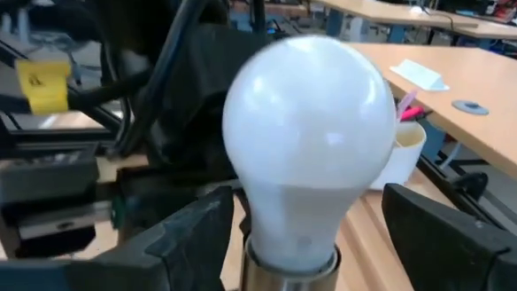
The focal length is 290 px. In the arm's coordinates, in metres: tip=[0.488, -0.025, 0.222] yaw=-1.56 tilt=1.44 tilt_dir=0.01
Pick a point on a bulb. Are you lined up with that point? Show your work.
Bulb: at (310, 114)
Where the gripper would land if lowered straight down: below the picture
Offset right in the picture ≈ -0.005 m
Offset up in the picture ≈ -0.021 m, ignoring height (the point only appears above the landing spot because of the viewpoint)
Picture right, in the arm's axes = (cos(yaw), sin(yaw)) = (cos(-1.56), sin(-1.56)) = (0.011, -1.000)
Picture up, in the arm's axes = (-sin(yaw), cos(yaw)) = (1.000, 0.011)
Move = offset right · picture right + offset up · picture up = -0.005 · (0.011, -1.000) + (-0.021) · (1.000, 0.011) = (-0.021, 0.005) m
New position = tip + move = (0.488, -0.025) + (-0.021, 0.005) = (0.467, -0.020) m
Length of the move = √((-0.021)² + 0.005²) = 0.022 m
Lined up (within 0.02 m)? 0.022 ≥ 0.02, so no
